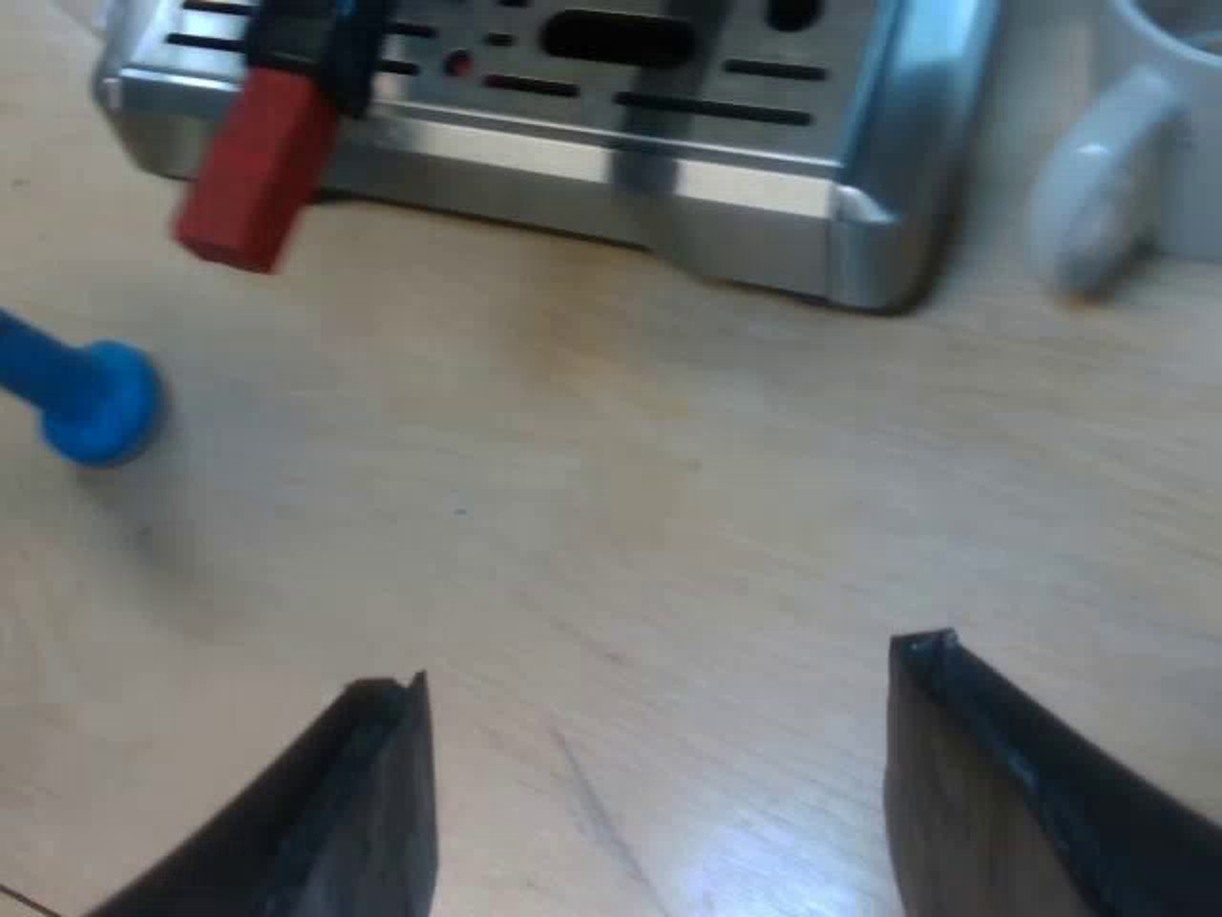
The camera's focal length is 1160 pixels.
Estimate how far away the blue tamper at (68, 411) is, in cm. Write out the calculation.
Real size: about 4.2 cm
Edge pixels: (58, 451), (87, 344)
Apparent size = sqrt((87 - 58)^2 + (451 - 344)^2) = 111 px
Depth = focal length * real size / apparent size = 1160 * 4.2 / 111 = 43.9 cm
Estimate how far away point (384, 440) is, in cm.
42.8
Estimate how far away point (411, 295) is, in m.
0.444
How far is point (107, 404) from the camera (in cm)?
44.4
